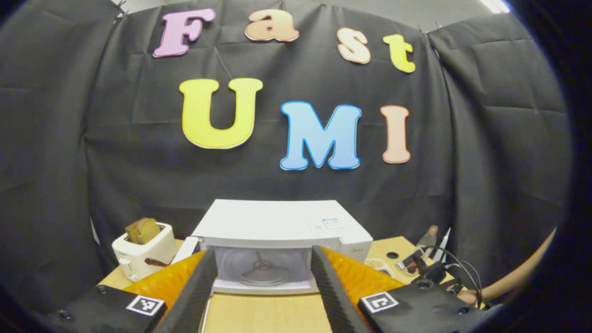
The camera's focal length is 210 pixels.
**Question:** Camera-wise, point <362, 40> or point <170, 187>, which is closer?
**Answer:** Point <170, 187>

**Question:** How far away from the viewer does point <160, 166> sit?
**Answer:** 69.7cm

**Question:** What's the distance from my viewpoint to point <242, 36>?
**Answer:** 75.0cm

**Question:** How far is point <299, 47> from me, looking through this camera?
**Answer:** 80.5cm

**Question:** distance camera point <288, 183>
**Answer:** 85.6cm

